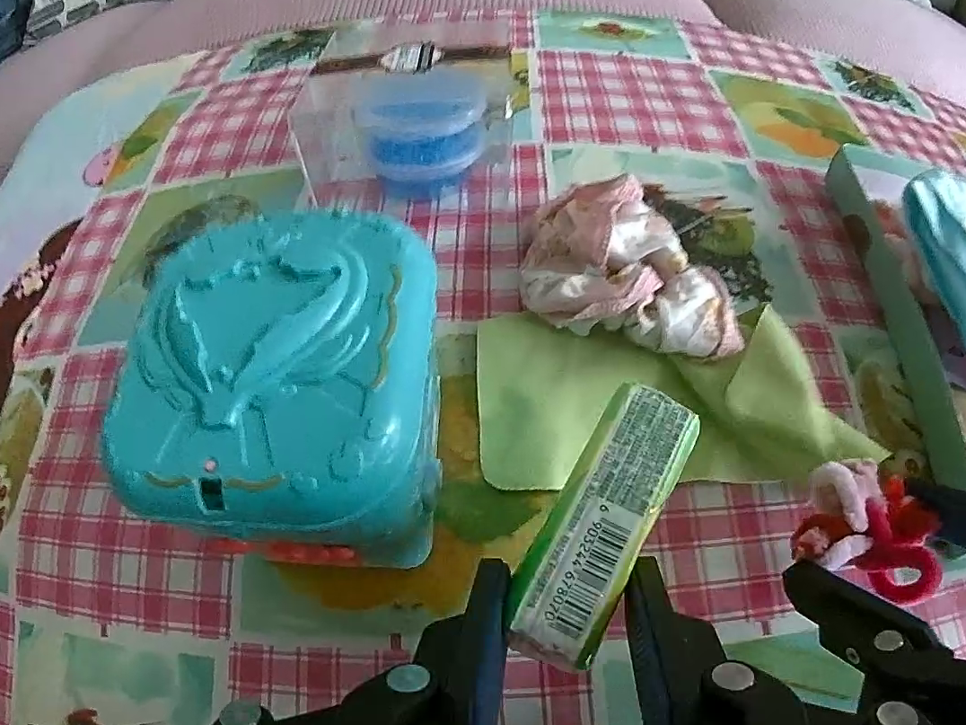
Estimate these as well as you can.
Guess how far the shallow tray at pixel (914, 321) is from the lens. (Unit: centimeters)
roughly 20.9 centimeters
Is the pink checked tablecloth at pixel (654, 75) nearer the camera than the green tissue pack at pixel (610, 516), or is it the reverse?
the green tissue pack
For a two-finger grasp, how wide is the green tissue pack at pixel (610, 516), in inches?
roughly 0.8 inches
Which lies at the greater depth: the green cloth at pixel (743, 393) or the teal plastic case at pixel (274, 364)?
the green cloth
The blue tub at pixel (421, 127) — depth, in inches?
roughly 8.0 inches
